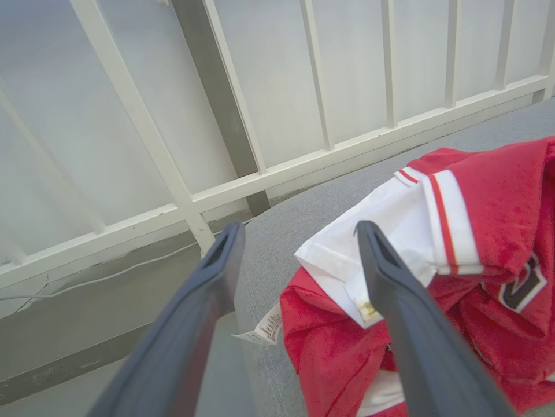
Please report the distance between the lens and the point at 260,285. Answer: 12.6 in.
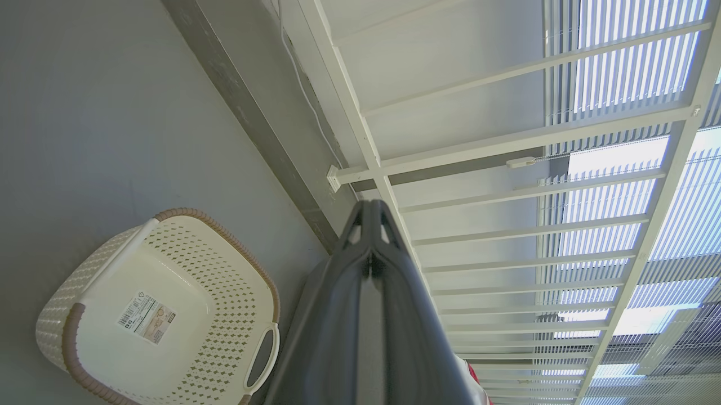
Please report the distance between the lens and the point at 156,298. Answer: 17.1 in.
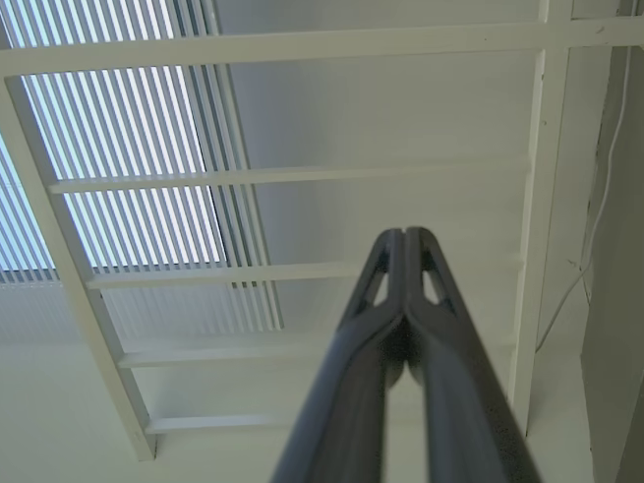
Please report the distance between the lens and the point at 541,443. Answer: 42.2 in.
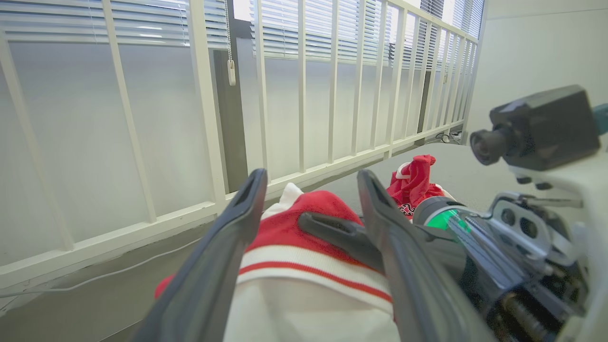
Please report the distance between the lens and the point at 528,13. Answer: 72.6 in.
